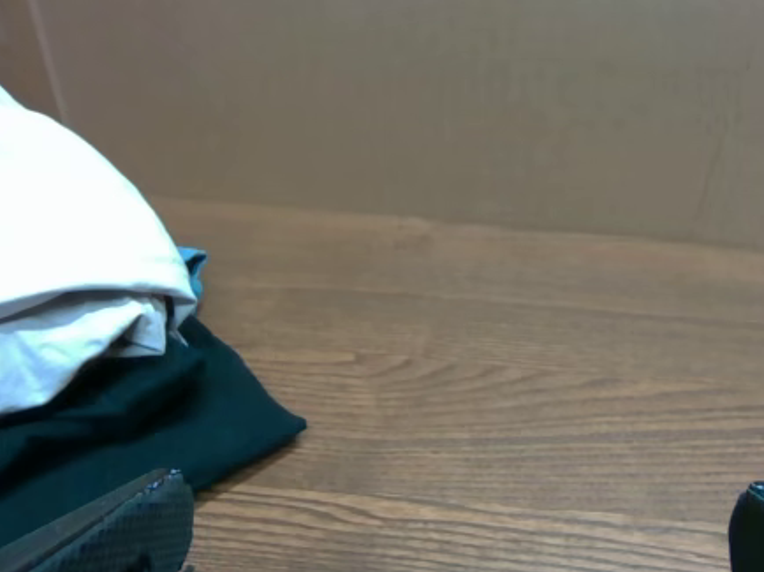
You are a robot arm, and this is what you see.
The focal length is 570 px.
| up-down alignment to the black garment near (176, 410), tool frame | Down: 10.7 centimetres |
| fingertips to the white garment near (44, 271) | 23.5 centimetres |
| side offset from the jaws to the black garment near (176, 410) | Left: 14.9 centimetres |
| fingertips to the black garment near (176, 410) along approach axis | 16.6 centimetres |
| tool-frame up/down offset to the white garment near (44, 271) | Down: 2.3 centimetres |
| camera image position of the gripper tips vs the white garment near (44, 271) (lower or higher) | Lower |
